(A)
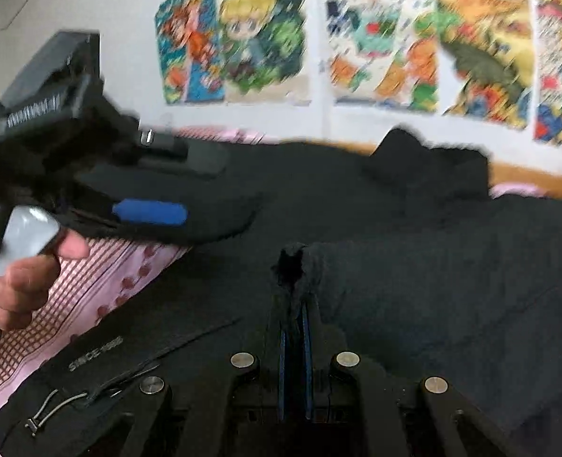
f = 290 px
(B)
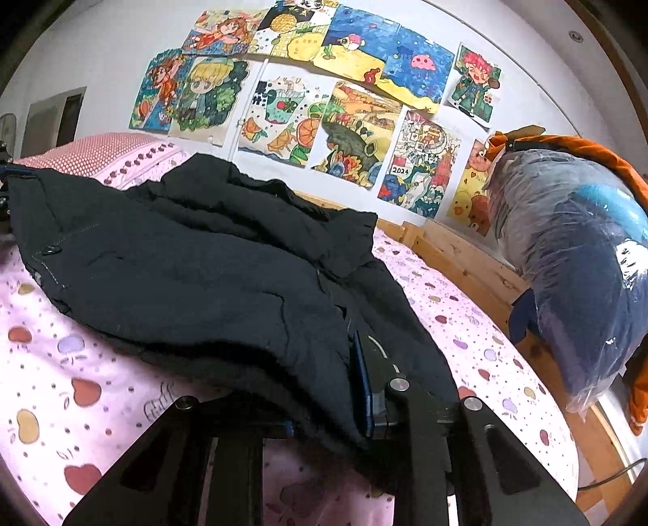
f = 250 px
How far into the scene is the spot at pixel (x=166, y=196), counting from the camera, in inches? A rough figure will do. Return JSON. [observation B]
{"value_in": 14}
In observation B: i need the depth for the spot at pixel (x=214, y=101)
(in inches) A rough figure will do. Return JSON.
{"value_in": 27}
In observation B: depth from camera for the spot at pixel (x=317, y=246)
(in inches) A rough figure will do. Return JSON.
{"value_in": 15}
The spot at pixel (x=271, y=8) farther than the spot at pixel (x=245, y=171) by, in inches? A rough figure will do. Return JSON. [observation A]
{"value_in": 6}
